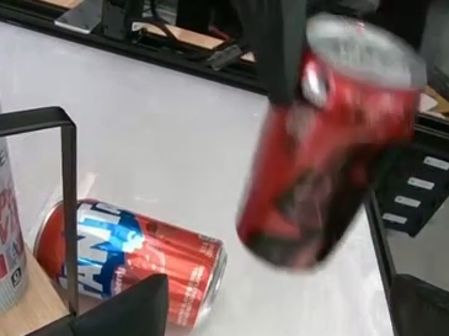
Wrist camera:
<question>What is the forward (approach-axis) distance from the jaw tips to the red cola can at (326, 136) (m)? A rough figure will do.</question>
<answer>0.06 metres</answer>
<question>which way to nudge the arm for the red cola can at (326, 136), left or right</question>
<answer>Right</answer>
